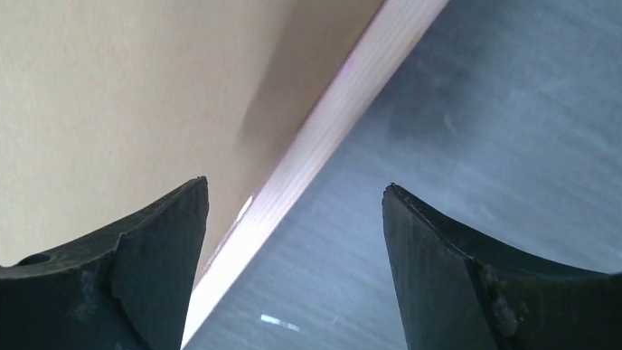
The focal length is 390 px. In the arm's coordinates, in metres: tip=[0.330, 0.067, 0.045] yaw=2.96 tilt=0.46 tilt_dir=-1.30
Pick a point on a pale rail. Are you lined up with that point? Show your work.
Pale rail: at (339, 108)
Where the gripper would land: (309, 148)
Error right in the image ≈ 0.012 m
Error up in the image ≈ 0.021 m
Image right, in the arm's axes = (cos(yaw), sin(yaw)) = (cos(2.96), sin(2.96)) = (-0.984, 0.181)
Image up, in the arm's axes = (-sin(yaw), cos(yaw)) = (-0.181, -0.984)
Move = error right * image right + error up * image up = 0.012 * (-0.984, 0.181) + 0.021 * (-0.181, -0.984) = (-0.016, -0.018) m
New position = tip + move = (0.330, 0.067) + (-0.016, -0.018) = (0.314, 0.049) m
Distance to move = sqrt((-0.016)^2 + (-0.018)^2) = 0.024 m
Lined up (within 0.02 m)? 0.024 >= 0.02, so no
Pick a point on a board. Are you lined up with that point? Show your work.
Board: at (95, 62)
Where the gripper would land: (309, 148)
Error right in the image ≈ -0.105 m
Error up in the image ≈ 0.033 m
Image right, in the arm's axes = (cos(yaw), sin(yaw)) = (cos(2.96), sin(2.96)) = (-0.984, 0.181)
Image up, in the arm's axes = (-sin(yaw), cos(yaw)) = (-0.181, -0.984)
Move = error right * image right + error up * image up = -0.105 * (-0.984, 0.181) + 0.033 * (-0.181, -0.984) = (0.097, -0.051) m
New position = tip + move = (0.330, 0.067) + (0.097, -0.051) = (0.427, 0.016) m
Distance to move = sqrt(0.097^2 + (-0.051)^2) = 0.110 m
Lined up (within 0.02 m)? 0.110 >= 0.02, so no
